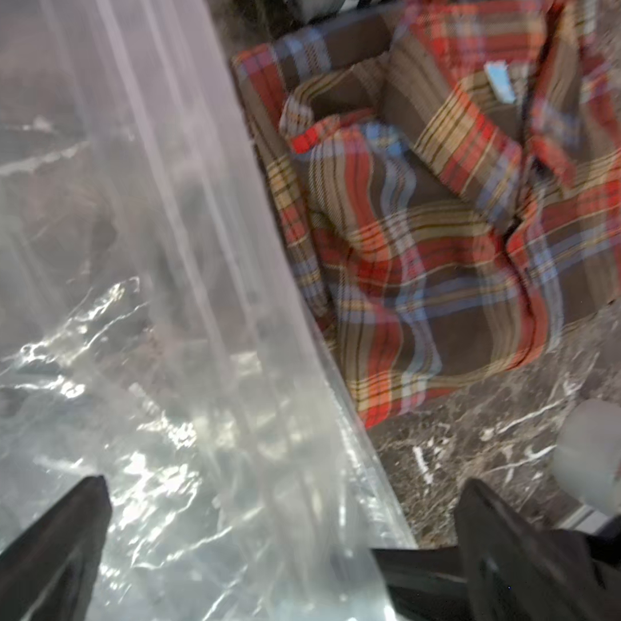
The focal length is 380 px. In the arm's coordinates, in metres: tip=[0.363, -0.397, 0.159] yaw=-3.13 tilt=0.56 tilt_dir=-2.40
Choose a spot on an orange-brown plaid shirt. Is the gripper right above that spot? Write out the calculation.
Orange-brown plaid shirt: at (428, 224)
Where the gripper would land: (181, 350)
Gap right in the image ≈ 0.146 m
Gap up in the image ≈ 0.068 m
Image right, in the arm's axes = (cos(yaw), sin(yaw)) = (cos(-3.13), sin(-3.13)) = (-1.000, -0.012)
Image up, in the arm's axes = (-sin(yaw), cos(yaw)) = (0.012, -1.000)
Move = gap right × image right + gap up × image up = 0.146 × (-1.000, -0.012) + 0.068 × (0.012, -1.000) = (-0.145, -0.070) m
Target = tip + move = (0.363, -0.397) + (-0.145, -0.070) = (0.218, -0.467) m
Length of the move = √((-0.145)² + (-0.070)²) = 0.161 m
Lined up (within 0.02 m)? 0.161 ≥ 0.02, so no
